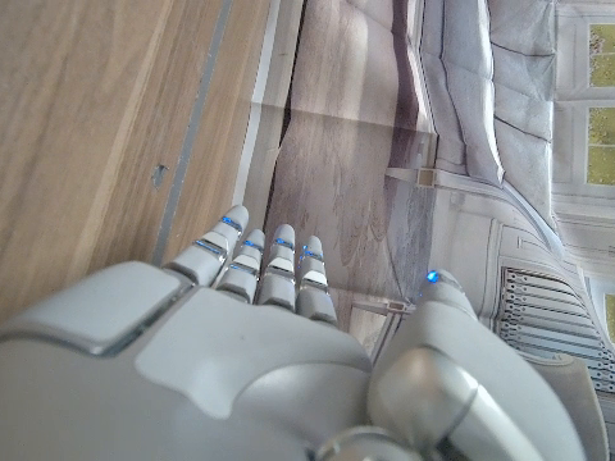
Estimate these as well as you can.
Prompt: I want to know how far the point at 119,201 is from the camera. (Unit: mm) Number only.
Response: 166

Prompt: Out of the point at 451,126 and the point at 218,202, which one is the farther away?
Response: point at 451,126

Prompt: If I'm looking through this camera, how far away is the point at 613,115, in mm? Number only.
Response: 541

Prompt: How far back from the lens is the point at 176,247, in mm? Number only.
Response: 253

Prompt: The point at 139,190 or the point at 402,69, which one's closer?
Response: point at 139,190

Prompt: dist the point at 176,247 to the point at 218,202, in mm? Number only.
Response: 110

